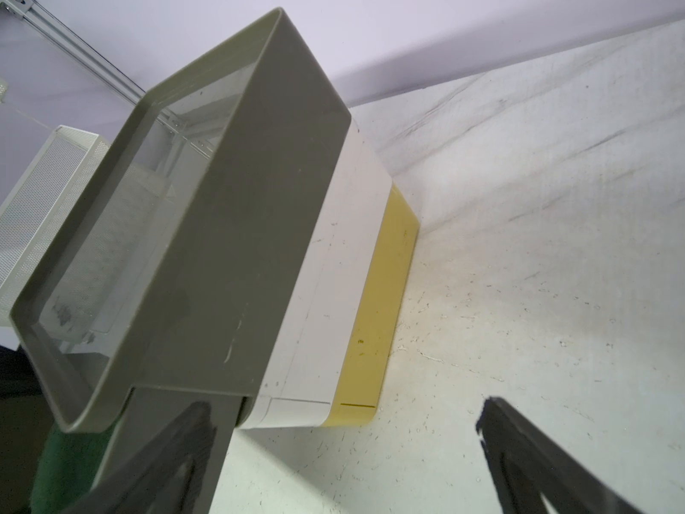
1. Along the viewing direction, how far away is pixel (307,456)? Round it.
28 centimeters.
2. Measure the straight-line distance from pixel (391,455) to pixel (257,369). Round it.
16 centimeters.
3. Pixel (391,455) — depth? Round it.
24 centimeters.
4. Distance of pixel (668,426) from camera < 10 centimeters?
No.
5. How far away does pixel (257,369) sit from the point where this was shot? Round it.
15 centimeters.
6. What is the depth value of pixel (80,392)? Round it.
12 centimeters.
